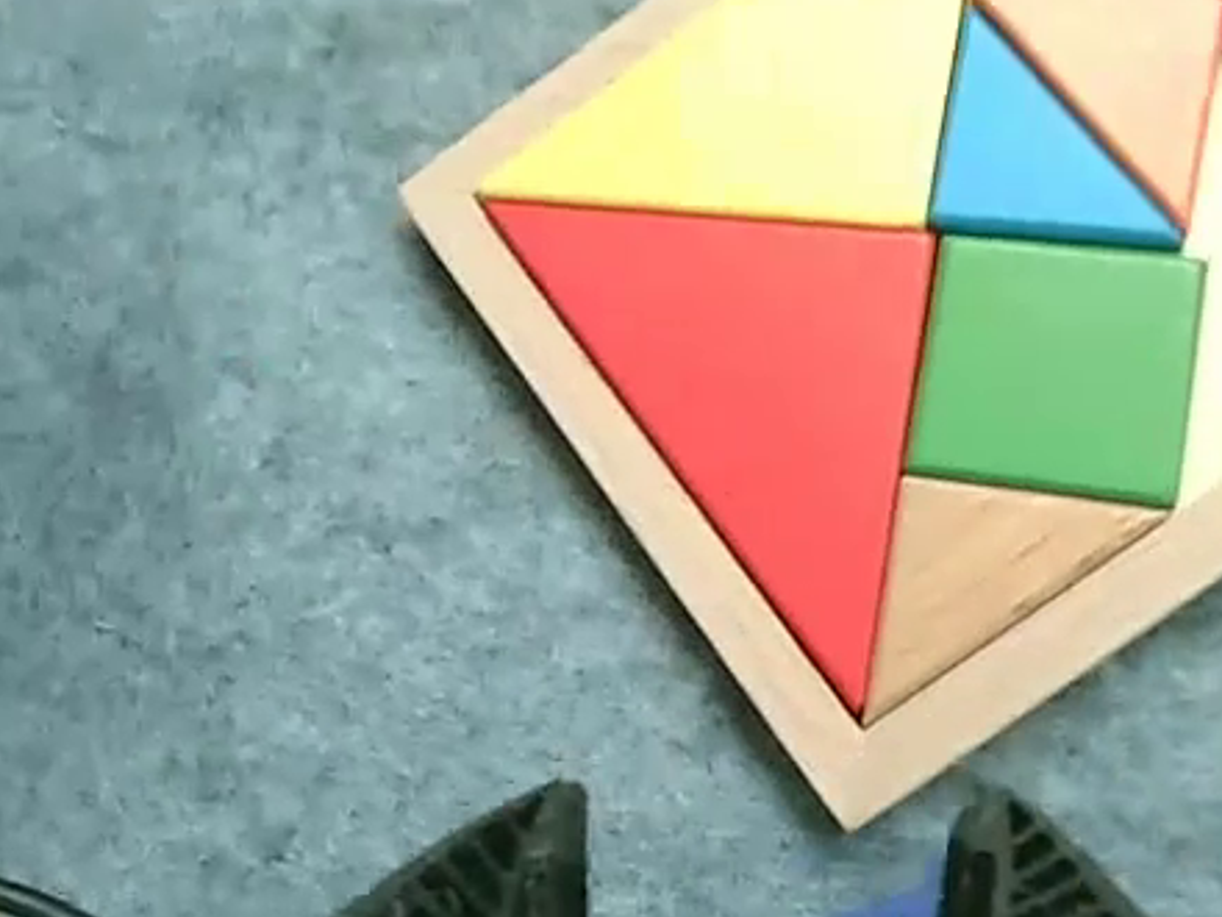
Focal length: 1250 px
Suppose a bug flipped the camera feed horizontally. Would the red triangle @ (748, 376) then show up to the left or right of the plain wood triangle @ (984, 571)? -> right
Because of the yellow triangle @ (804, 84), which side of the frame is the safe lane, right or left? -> left
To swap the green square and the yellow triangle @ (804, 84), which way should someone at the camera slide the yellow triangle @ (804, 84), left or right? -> right
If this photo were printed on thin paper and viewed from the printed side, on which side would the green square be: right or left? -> right
